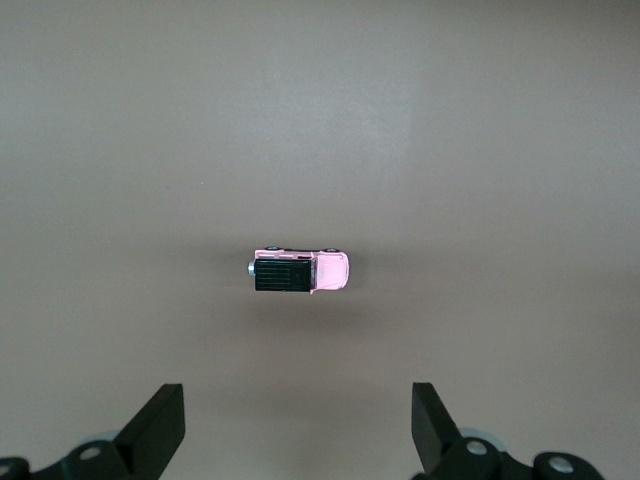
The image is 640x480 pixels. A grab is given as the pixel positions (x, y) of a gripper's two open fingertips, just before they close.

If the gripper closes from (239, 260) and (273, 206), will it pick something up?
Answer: No

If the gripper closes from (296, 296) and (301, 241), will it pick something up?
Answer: Yes

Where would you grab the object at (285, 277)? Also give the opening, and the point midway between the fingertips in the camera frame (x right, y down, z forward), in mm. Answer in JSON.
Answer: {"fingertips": [[298, 293], [300, 244]], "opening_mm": 67, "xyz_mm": [-31, 33, 518]}

